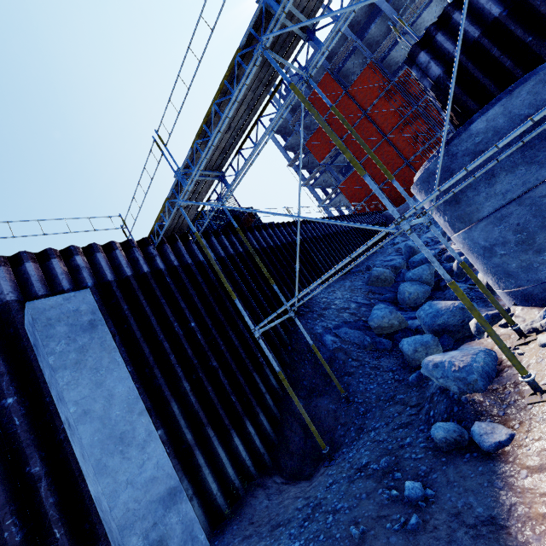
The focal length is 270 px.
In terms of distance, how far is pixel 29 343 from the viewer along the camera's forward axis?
5.64m

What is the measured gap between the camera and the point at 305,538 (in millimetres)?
4066

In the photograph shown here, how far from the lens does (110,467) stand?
8.58ft

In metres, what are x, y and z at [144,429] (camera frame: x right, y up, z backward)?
(-1.38, -1.68, -2.94)

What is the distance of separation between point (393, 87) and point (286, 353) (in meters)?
34.1

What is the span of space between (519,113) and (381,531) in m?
6.55

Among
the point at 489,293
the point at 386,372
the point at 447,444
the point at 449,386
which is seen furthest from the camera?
the point at 386,372

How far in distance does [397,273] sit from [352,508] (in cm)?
1122

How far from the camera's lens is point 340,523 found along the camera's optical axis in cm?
394

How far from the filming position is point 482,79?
23.6 ft

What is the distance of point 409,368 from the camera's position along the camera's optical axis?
271 inches

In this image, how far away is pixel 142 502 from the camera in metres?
2.62

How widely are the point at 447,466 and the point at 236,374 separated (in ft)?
18.2

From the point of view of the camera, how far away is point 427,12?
2966 cm

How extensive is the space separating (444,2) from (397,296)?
126 ft

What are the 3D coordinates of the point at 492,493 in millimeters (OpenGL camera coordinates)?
(2367, -2376, -2941)

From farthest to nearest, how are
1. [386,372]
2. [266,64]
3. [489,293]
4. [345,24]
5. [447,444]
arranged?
[386,372] → [266,64] → [345,24] → [489,293] → [447,444]

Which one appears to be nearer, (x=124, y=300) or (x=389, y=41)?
(x=124, y=300)

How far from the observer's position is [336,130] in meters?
35.5

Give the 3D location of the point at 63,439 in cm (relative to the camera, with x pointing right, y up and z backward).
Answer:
(-397, -316, -517)

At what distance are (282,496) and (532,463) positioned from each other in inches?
188

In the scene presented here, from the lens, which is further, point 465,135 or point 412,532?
point 465,135

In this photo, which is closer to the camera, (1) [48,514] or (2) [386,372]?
(1) [48,514]
